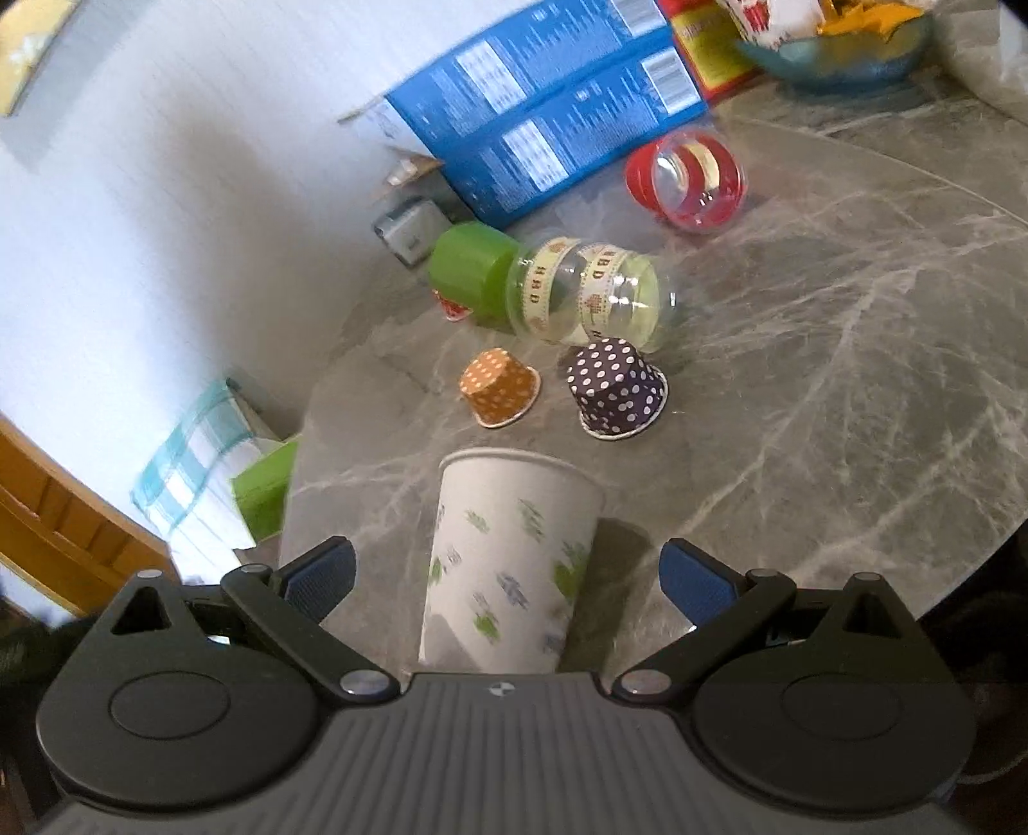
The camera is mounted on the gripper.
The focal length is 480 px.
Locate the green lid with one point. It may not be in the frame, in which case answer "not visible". x=471, y=264
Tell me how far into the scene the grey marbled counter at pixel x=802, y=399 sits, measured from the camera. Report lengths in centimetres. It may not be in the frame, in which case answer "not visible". In this image, the depth of the grey marbled counter at pixel x=802, y=399 is roughly 18.4 centimetres.
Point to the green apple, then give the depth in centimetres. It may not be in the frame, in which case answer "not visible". not visible
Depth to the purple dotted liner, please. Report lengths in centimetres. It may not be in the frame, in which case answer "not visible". Measured from the camera, the purple dotted liner is 21.9 centimetres away.
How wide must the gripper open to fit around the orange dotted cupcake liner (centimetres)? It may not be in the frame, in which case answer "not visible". A gripper closing on the orange dotted cupcake liner needs an opening of about 4.9 centimetres.
